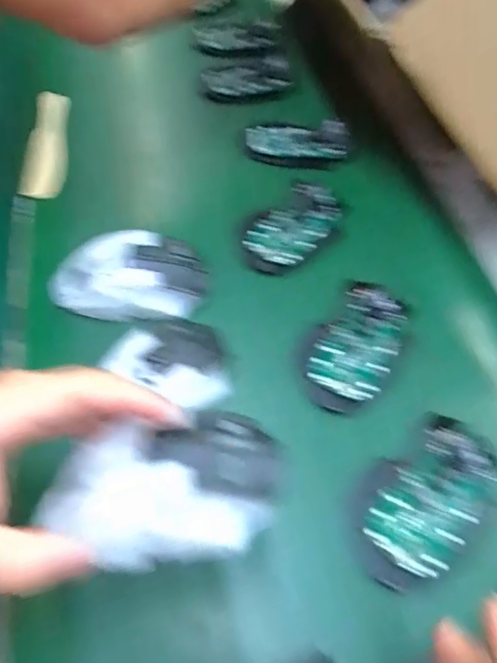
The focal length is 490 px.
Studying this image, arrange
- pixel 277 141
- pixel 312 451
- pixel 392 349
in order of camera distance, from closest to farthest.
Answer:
pixel 312 451
pixel 392 349
pixel 277 141

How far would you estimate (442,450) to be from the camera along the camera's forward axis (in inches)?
12.65

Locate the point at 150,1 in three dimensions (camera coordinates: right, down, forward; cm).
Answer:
(-7.8, -26.3, 38.4)

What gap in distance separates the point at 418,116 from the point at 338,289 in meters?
0.245

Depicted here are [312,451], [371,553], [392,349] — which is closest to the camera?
[371,553]

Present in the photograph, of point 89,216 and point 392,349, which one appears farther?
point 89,216

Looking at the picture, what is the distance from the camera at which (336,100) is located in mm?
531

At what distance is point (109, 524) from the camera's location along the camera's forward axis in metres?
0.206

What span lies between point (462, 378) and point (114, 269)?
27.2cm

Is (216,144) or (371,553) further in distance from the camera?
(216,144)

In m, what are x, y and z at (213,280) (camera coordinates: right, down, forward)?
(-0.029, -0.042, 0.405)

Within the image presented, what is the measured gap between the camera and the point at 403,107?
1.682 ft

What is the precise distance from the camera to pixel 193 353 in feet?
1.127

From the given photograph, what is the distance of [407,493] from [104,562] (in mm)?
194

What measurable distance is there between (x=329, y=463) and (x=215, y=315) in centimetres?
14.5

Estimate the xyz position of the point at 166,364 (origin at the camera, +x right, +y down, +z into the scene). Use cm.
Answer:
(-5.4, 2.2, 32.4)

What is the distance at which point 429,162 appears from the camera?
0.530 m

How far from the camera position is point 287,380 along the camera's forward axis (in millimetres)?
363

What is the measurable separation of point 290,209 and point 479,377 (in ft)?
0.704

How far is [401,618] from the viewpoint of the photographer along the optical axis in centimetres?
27.6

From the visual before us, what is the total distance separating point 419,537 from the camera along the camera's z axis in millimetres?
298

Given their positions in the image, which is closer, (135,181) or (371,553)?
(371,553)

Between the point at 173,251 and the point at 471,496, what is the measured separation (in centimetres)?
27.2
